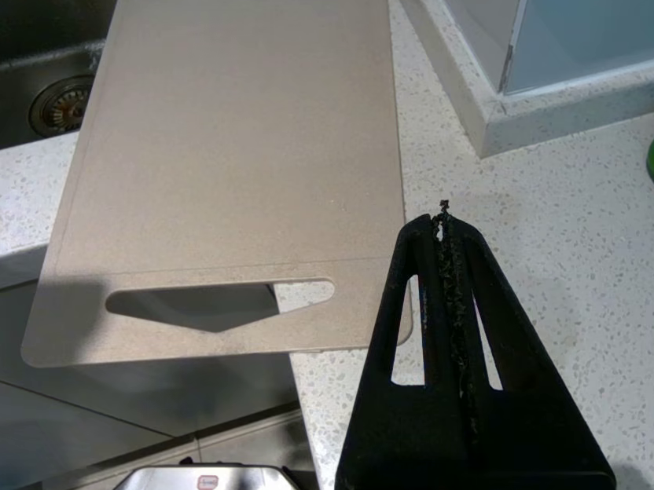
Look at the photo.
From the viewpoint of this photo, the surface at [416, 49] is 43.0 centimeters away.
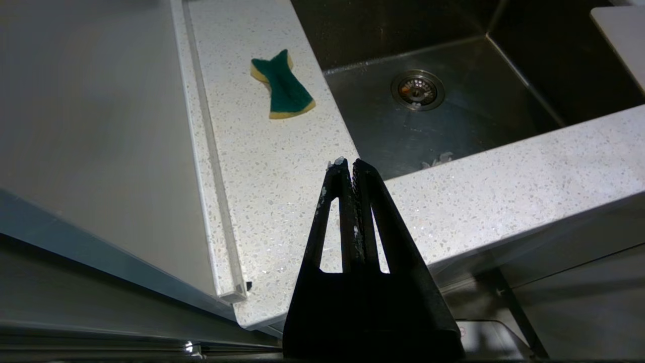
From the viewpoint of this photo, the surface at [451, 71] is 75.2 centimeters away.
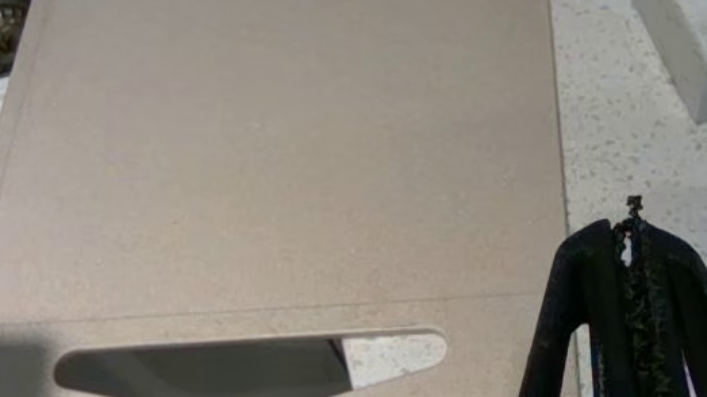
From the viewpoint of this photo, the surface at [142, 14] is 46.3 centimeters away.
